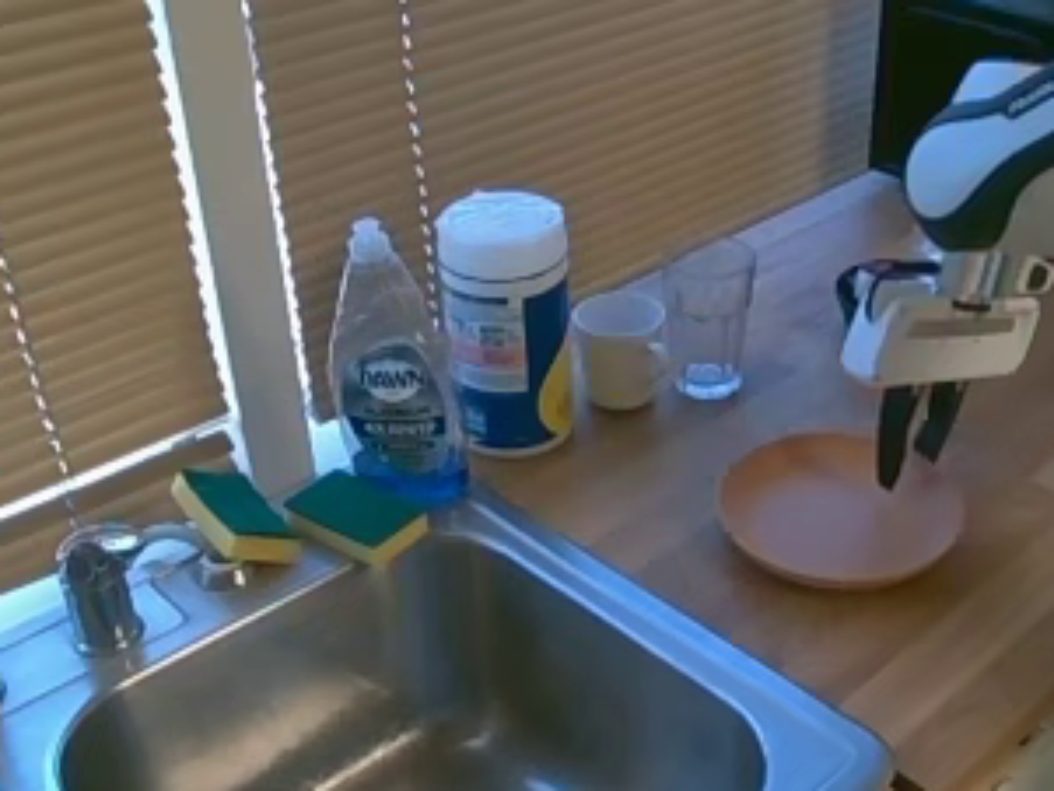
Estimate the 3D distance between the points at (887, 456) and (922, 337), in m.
0.11
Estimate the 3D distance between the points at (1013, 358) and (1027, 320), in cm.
3.5
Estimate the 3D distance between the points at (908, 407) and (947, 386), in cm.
5.4
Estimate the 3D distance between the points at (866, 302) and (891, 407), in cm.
11.0
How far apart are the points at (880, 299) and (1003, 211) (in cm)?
14.9
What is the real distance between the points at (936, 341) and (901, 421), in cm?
7.1
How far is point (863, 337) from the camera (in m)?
1.05
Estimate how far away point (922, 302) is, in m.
1.06
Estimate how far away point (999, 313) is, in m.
1.13
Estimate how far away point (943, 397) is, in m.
1.15
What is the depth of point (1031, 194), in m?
0.92
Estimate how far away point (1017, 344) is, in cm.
115.9
